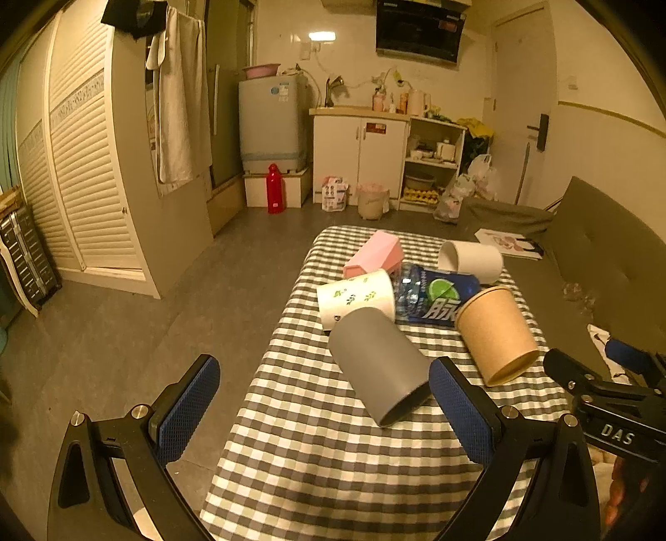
direct distance the brown paper cup located at (495, 333)–the grey cup located at (379, 366)	5.4 inches.
the spot at (130, 373) range from camera	29.4 inches.
farther of the checked table located at (333, 458) and the plain white cup located at (470, 260)	The plain white cup.
the blue plastic bottle located at (433, 297) distance from viewpoint	11.1 inches.
depth of the brown paper cup located at (495, 333)	8.7 inches.
greater camera distance (the pink cup located at (375, 254), the white leaf-print cup located at (356, 297))	The pink cup.
more distant: the spot at (149, 464) or the grey cup located at (379, 366)	The grey cup located at (379, 366).
